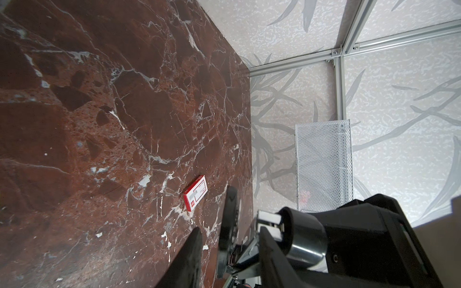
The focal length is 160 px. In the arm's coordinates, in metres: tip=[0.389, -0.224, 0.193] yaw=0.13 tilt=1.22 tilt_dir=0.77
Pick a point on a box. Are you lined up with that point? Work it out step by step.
Box: at (197, 189)
Spot straight below the gripper: (68, 206)
Offset right in the image ≈ 0.211 m
Offset up in the image ≈ -0.008 m, ignoring height (the point only appears above the landing spot because of the viewpoint)
Image right, in the arm's axes = (cos(yaw), sin(yaw)) = (cos(0.13), sin(0.13)) = (0.992, 0.130)
Image up, in the arm's axes = (-sin(yaw), cos(yaw)) = (-0.130, 0.992)
Move = offset right · image right + offset up · image up = 0.211 · (0.992, 0.130) + (-0.008) · (-0.130, 0.992) = (0.210, 0.019) m
New position = tip + move = (0.389, -0.224) + (0.210, 0.019) = (0.599, -0.205) m
Length of the move = √(0.210² + 0.019²) = 0.211 m
Lined up (within 0.02 m)? 0.211 ≥ 0.02, so no
